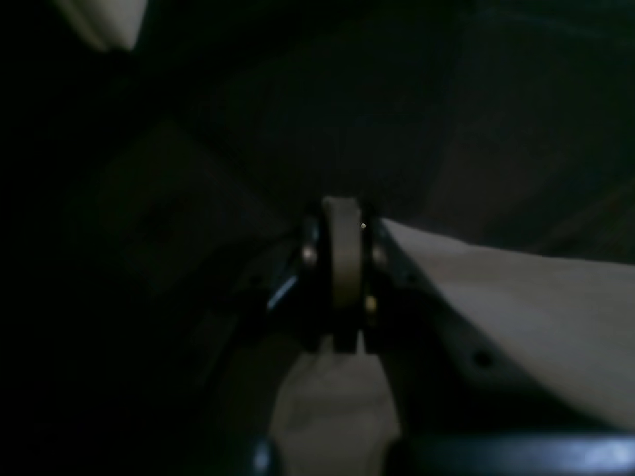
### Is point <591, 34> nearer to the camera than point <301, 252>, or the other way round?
point <301, 252>

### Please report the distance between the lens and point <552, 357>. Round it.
approximately 0.17 meters

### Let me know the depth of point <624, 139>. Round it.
approximately 0.21 meters

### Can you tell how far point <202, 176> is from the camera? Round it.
approximately 0.19 meters

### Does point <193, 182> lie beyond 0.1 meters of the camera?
yes

